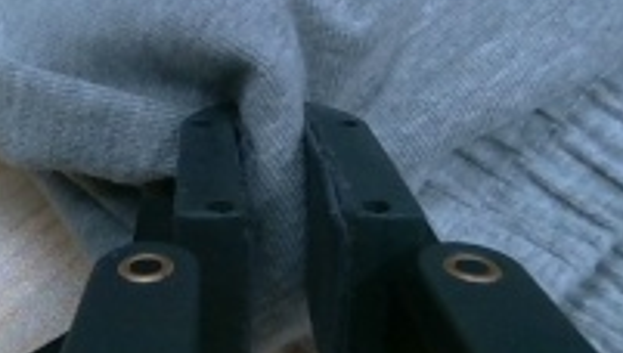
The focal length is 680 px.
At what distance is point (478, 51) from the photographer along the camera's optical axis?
0.409 feet

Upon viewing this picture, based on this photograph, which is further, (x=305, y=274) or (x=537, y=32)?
(x=537, y=32)

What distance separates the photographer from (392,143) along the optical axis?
0.115 m

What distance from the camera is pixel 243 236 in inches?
3.01

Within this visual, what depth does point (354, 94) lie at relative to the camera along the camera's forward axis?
0.112 m

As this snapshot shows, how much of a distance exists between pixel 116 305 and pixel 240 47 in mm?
43

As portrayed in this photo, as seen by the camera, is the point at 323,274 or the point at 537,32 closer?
the point at 323,274

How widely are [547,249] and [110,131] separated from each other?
0.077 metres

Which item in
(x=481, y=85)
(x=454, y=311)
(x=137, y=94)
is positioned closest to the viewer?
(x=454, y=311)

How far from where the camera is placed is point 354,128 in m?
0.096

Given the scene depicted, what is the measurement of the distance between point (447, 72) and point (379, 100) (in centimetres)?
1.4

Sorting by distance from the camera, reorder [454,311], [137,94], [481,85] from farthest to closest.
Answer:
[481,85]
[137,94]
[454,311]

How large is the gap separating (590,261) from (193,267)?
79 millimetres

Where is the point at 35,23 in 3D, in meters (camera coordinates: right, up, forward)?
(-0.041, 0.023, 0.094)

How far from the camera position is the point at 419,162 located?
0.384 feet

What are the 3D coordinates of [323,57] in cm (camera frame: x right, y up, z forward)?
(0.2, 1.9, 10.6)

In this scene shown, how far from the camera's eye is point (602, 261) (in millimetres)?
129

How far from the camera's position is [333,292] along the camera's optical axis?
0.082 metres

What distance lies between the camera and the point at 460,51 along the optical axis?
0.123m

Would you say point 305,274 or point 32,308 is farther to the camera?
point 32,308

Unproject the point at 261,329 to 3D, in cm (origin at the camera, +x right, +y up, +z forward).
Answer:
(-0.7, -2.2, 9.7)

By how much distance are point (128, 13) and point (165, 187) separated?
26 millimetres

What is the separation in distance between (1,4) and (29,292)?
0.190 feet
